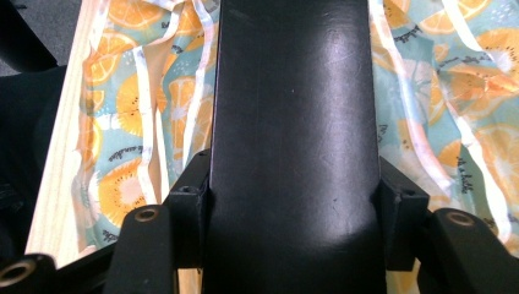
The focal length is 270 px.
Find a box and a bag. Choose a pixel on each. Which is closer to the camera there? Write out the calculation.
Box: at (293, 110), depth ≈ 8.4 cm
Bag: at (123, 123), depth ≈ 19.0 cm
Depths: 8.4 < 19.0
Closer: box
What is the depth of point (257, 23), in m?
0.09
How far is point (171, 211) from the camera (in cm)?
7.1
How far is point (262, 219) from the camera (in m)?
0.08
